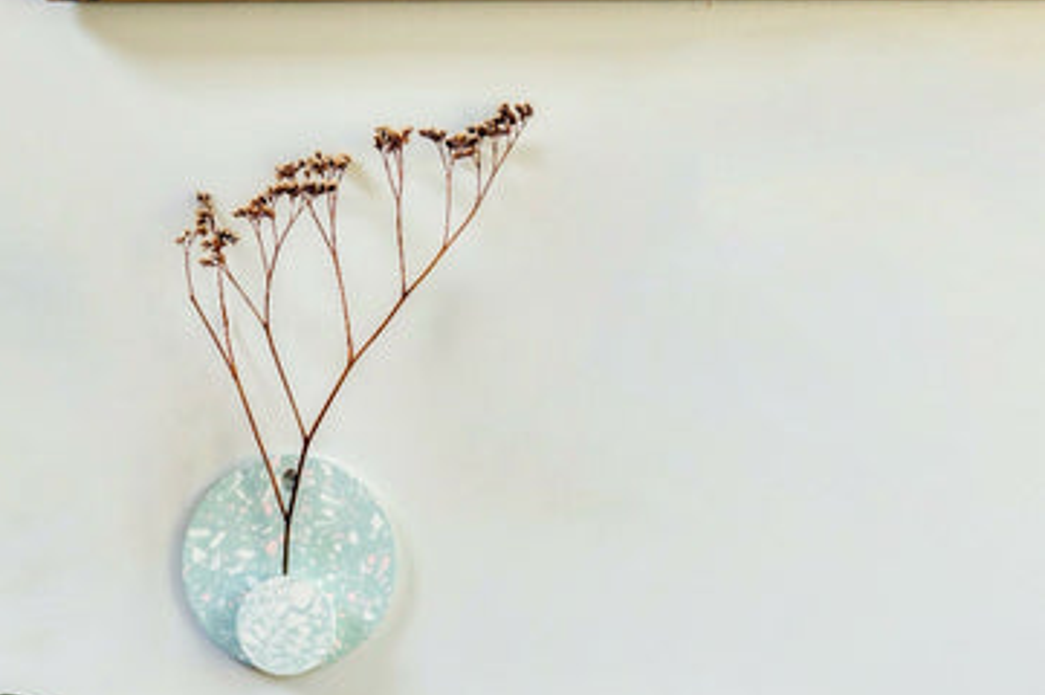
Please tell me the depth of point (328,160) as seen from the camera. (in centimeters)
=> about 91.4 centimeters
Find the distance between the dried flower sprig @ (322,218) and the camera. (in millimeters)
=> about 923 millimeters
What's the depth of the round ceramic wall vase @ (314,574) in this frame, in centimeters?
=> about 89.3 centimeters
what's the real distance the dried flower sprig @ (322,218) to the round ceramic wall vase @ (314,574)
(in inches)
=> about 6.6 inches
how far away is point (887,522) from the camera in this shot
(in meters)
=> about 0.909 meters
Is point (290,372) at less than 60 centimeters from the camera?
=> no
